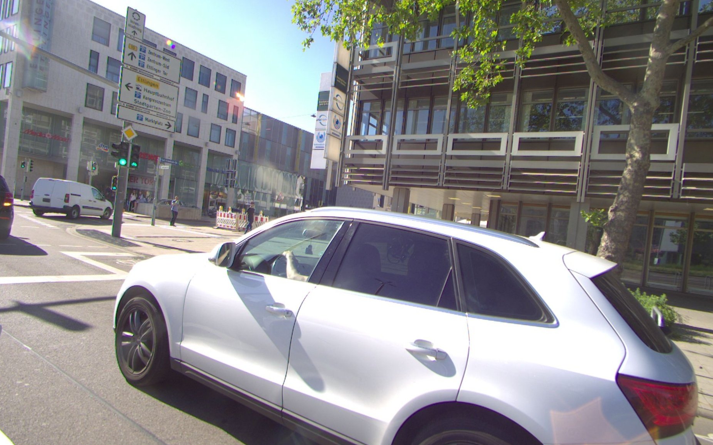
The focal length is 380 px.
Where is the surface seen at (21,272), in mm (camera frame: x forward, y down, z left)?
(6669, 842, 5826)

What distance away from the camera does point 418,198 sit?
76.1 feet

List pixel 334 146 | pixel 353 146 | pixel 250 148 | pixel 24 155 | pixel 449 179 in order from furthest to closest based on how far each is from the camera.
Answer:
pixel 250 148 → pixel 24 155 → pixel 353 146 → pixel 334 146 → pixel 449 179

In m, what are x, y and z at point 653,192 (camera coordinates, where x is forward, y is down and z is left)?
(12.76, -0.99, -10.01)

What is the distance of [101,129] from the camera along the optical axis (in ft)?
152

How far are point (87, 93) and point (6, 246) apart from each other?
137ft

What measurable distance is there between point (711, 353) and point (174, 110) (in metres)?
16.7

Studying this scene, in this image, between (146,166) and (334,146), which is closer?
(334,146)

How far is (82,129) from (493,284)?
51347mm

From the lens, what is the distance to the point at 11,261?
749 centimetres

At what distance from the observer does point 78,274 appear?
23.6ft

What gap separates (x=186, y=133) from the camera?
5163cm

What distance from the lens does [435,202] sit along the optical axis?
24413mm

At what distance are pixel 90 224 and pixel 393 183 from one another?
14230 mm

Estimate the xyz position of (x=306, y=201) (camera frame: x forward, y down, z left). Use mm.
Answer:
(76685, -3980, 10091)

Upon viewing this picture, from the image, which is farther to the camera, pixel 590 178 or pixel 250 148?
pixel 250 148

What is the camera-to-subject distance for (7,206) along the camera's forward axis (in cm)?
934

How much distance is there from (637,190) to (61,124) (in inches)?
2100

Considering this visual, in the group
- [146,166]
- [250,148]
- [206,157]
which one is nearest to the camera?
[146,166]

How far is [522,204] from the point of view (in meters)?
17.8

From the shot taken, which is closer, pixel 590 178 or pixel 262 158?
pixel 590 178

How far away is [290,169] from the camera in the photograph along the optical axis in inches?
2852

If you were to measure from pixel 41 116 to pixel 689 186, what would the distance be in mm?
54384
